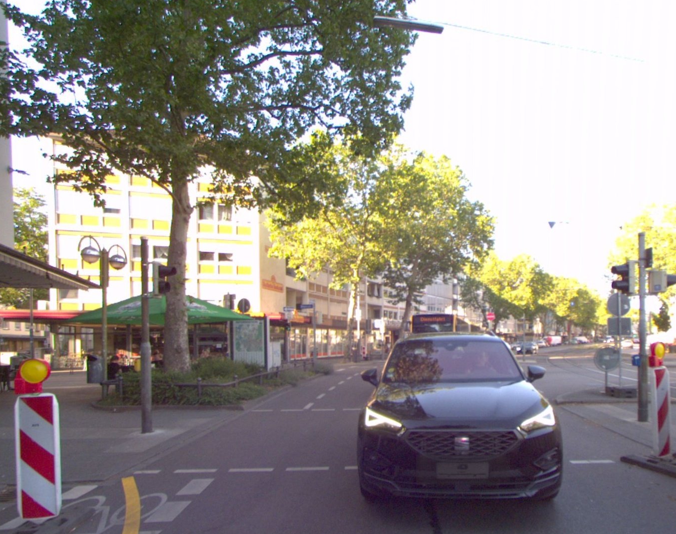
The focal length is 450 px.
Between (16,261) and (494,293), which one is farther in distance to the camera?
(494,293)

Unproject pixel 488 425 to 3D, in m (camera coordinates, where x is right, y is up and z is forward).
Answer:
(1.23, -1.27, 3.42)

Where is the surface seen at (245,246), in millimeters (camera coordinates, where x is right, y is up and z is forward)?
(-6302, 1223, 33902)

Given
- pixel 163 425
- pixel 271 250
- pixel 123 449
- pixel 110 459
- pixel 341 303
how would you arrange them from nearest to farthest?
pixel 110 459
pixel 123 449
pixel 163 425
pixel 271 250
pixel 341 303

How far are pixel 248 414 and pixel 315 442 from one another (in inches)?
139

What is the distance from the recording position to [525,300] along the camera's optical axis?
225 ft

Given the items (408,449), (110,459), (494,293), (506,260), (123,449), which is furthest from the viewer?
(506,260)

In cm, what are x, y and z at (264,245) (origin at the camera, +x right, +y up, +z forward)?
(-515, 135, 3477)

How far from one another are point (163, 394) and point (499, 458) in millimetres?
9166

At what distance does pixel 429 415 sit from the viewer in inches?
151

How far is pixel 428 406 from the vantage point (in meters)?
4.03

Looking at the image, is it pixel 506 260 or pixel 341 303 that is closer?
pixel 341 303

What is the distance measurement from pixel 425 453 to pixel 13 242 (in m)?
19.0

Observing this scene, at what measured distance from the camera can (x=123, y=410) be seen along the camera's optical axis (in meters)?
10.7

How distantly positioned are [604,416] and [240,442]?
715 cm

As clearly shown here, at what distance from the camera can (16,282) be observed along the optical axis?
1609 cm

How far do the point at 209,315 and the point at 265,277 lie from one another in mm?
19610

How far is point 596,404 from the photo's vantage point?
9.52 m

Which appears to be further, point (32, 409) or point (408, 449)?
point (32, 409)

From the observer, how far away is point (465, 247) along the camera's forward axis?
142 ft

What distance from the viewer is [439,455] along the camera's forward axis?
3195 mm

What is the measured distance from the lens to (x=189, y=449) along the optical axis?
7205mm

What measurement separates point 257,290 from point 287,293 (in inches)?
187
